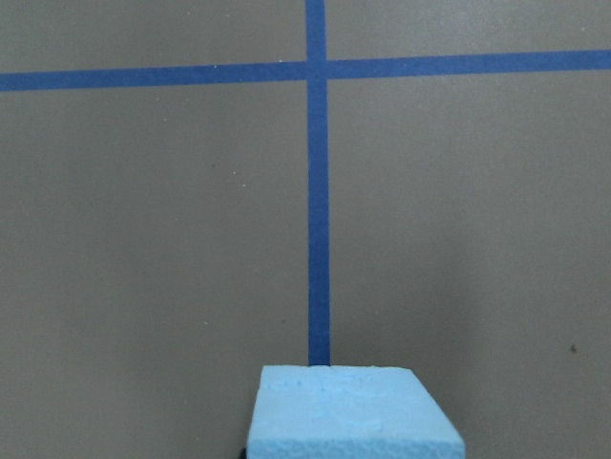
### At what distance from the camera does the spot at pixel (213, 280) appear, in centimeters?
21.1

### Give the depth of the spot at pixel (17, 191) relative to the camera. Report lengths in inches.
8.8

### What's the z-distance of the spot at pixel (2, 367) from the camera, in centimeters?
21.1

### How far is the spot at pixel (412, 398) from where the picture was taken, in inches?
5.1

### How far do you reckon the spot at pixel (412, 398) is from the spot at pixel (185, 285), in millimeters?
123

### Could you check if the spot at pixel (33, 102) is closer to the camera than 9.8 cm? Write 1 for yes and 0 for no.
0

